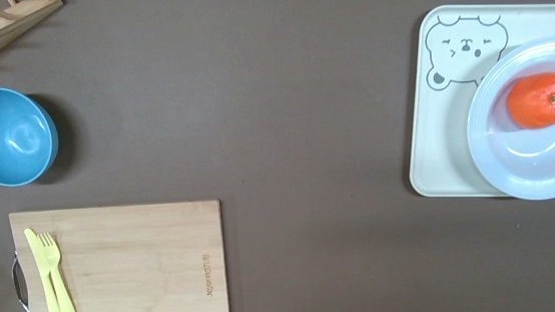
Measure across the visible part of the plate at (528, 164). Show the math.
Physical size ~ 21.9 cm
Opposite edges: (525, 44), (525, 198)
Size in pixels = 198 - 44 = 154 px
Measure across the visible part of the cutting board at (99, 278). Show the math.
Physical size ~ 32.5 cm
Opposite edges: (26, 283), (225, 271)
Size in pixels = sqrt((225 - 26)**2 + (283 - 271)**2) = 199 px
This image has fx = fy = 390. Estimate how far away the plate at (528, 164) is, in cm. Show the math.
Depth = focal length * physical size / size in pixels = 390 * 21.9 / 154 = 55.5 cm
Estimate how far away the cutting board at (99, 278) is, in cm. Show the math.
Depth = focal length * physical size / size in pixels = 390 * 32.5 / 199 = 63.7 cm
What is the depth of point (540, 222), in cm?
59.8
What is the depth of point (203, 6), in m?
0.544
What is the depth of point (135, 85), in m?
0.569
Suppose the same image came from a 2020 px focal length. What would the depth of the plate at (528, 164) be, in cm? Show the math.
Depth = focal length * physical size / size in pixels = 2020 * 21.9 / 154 = 287.3 cm
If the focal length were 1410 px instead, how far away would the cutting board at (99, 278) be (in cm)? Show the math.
Depth = focal length * physical size / size in pixels = 1410 * 32.5 / 199 = 230.3 cm
